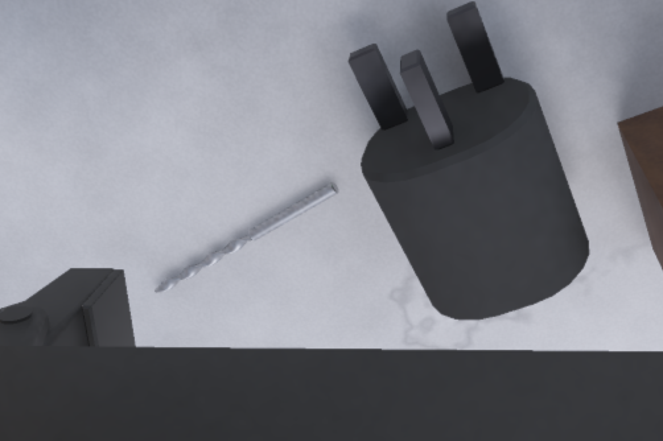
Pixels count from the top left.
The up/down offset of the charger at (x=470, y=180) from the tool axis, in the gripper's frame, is 2.2cm up.
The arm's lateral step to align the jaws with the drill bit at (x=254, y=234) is 3.9cm left.
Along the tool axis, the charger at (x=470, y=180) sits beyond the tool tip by 1.6cm.
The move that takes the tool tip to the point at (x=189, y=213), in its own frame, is 5.5cm left, 0.1cm up and 5.4cm forward.
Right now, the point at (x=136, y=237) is 9.0cm from the gripper tips.
